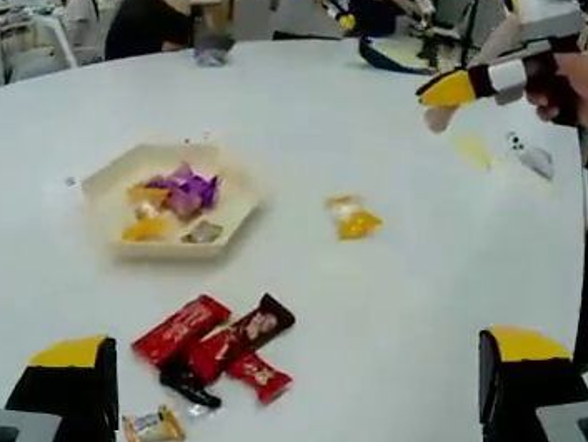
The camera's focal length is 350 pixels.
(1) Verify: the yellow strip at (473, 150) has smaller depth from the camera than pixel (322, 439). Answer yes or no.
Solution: No
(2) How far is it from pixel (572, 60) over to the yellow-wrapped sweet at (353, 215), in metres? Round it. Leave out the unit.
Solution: 0.29
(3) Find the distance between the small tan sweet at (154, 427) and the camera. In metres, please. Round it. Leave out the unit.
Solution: 0.20
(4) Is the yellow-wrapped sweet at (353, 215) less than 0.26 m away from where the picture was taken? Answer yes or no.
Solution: No
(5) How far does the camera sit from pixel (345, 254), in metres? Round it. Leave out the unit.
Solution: 0.38
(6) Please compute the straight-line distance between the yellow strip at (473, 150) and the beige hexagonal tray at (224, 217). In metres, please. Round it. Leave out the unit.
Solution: 0.54
